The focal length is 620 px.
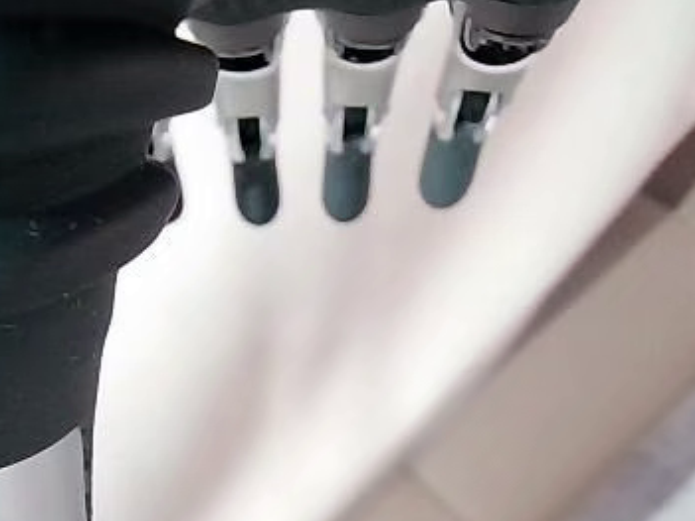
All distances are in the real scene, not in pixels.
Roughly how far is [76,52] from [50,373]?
0.094 feet

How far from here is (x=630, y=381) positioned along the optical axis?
408mm

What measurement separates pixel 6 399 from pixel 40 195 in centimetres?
1.9

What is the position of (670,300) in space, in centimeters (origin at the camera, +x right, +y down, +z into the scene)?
(19.7, 2.8, 42.3)

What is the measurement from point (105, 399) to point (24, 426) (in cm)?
24.4

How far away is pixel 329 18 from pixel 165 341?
18.9cm

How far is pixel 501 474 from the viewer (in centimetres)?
38.8

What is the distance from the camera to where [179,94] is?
0.07 metres

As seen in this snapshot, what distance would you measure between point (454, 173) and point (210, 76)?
133 mm

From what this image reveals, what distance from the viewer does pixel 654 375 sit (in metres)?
0.41

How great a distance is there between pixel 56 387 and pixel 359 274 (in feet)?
0.92

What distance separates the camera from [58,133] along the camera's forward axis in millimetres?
50

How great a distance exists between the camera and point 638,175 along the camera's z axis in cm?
39.8

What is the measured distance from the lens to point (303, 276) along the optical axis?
0.32m

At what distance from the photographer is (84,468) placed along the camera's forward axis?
69 mm

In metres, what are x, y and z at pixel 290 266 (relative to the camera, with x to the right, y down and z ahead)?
(-0.028, 0.003, 0.315)

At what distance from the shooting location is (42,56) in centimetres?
4.7

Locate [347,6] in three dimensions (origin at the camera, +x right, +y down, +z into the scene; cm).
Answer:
(-0.1, -4.5, 12.4)
